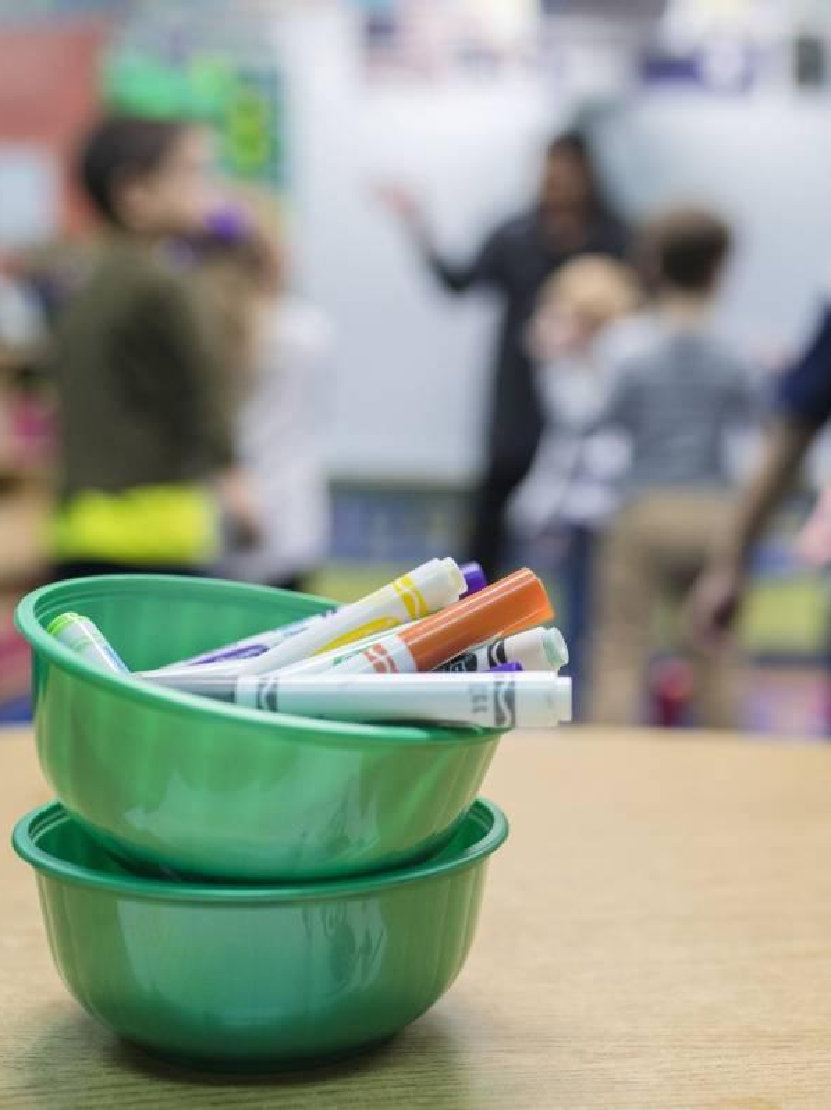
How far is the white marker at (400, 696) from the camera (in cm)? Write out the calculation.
Edges: (233, 702), (572, 694)
True size across the view ≈ 10.1 cm
Size in pixels = √((572 − 233)² + (702 − 694)²) = 339 px
Focal length ≈ 1510 px
Depth = focal length × true size ÷ size in pixels = 1510 × 10.1 ÷ 339 = 45.0 cm
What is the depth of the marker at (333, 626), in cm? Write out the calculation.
Edges: (182, 676), (474, 564)
True size across the view ≈ 10.6 cm
Size in pixels = √((474 − 182)² + (676 − 564)²) = 313 px
Depth = focal length × true size ÷ size in pixels = 1510 × 10.6 ÷ 313 = 51.1 cm
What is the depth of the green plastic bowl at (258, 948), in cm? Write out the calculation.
Edges: (10, 840), (509, 834)
True size across the view ≈ 15.4 cm
Size in pixels = √((509 − 10)² + (840 − 834)²) = 499 px
Depth = focal length × true size ÷ size in pixels = 1510 × 15.4 ÷ 499 = 46.6 cm
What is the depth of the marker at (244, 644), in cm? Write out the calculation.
Edges: (157, 671), (332, 610)
True size across the view ≈ 6.4 cm
Size in pixels = √((332 − 157)² + (671 − 610)²) = 185 px
Depth = focal length × true size ÷ size in pixels = 1510 × 6.4 ÷ 185 = 52.2 cm
